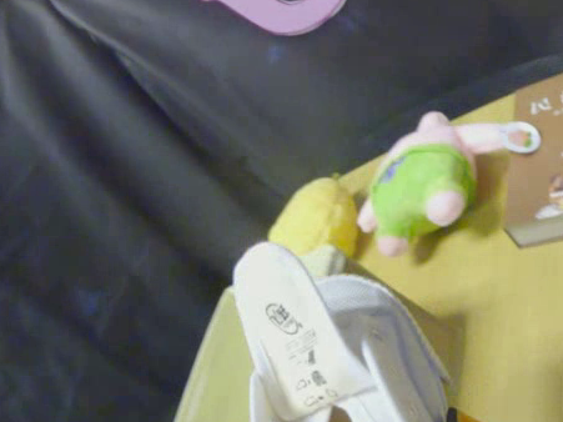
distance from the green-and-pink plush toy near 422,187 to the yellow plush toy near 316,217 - 0.233 m
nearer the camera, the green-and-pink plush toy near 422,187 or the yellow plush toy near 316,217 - the green-and-pink plush toy
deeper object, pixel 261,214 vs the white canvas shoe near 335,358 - pixel 261,214
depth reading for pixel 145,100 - 1.063 m
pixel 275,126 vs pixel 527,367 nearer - pixel 527,367
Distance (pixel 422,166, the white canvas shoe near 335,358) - 0.339 m
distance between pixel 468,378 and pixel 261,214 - 0.857 m
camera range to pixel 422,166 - 0.408 m
